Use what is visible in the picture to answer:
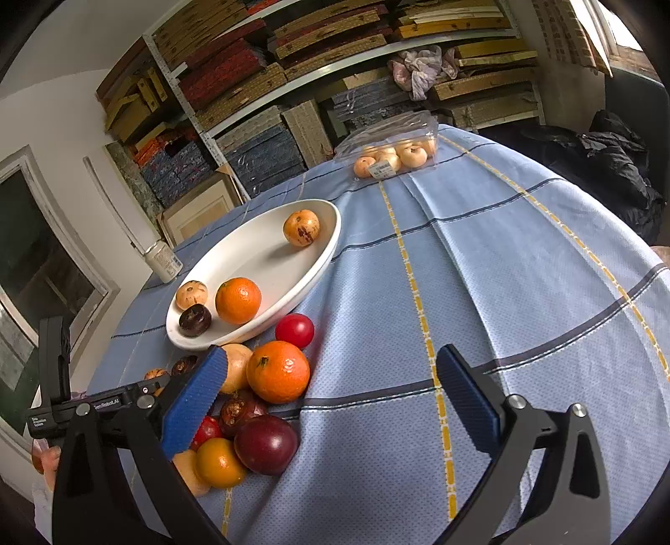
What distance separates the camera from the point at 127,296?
116.2 centimetres

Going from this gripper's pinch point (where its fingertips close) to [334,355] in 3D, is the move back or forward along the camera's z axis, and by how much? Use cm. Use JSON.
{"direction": "forward", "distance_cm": 5.2}

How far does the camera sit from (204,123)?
1.111m

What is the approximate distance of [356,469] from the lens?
4.62 inches

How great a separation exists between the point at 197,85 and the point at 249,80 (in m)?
0.278

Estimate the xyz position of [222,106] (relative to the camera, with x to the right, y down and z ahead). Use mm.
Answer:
(-570, -890, 1050)

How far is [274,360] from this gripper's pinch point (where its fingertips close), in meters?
0.053

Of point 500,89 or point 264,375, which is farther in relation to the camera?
point 500,89

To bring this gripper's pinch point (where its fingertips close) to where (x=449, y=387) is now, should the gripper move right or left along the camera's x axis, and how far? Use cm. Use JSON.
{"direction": "right", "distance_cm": 4.7}

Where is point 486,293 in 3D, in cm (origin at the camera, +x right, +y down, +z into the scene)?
(11.4, 1.3, 16.4)

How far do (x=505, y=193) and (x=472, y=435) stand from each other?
0.265m

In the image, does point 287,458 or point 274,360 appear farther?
point 274,360

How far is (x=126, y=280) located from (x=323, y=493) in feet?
5.317

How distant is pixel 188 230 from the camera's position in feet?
4.647

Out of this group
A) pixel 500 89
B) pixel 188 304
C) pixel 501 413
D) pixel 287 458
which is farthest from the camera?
pixel 500 89

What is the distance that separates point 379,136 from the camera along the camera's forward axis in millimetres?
396

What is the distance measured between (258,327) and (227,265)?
8.36 inches

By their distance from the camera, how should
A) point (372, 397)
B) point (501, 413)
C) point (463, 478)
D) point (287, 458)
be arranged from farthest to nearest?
point (372, 397), point (287, 458), point (463, 478), point (501, 413)

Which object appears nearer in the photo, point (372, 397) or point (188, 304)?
point (372, 397)

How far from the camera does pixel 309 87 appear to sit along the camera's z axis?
1121 mm

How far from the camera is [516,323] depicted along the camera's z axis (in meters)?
0.135

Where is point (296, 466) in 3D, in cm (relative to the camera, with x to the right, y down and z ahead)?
(-2.1, 11.5, 12.3)

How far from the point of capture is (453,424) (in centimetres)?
11.4

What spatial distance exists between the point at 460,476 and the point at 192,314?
0.296 metres

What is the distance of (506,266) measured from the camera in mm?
169

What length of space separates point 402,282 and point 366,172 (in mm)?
269

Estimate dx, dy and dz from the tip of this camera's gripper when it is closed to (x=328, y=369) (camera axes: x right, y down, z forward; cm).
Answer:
(-0.3, 2.9, 4.4)
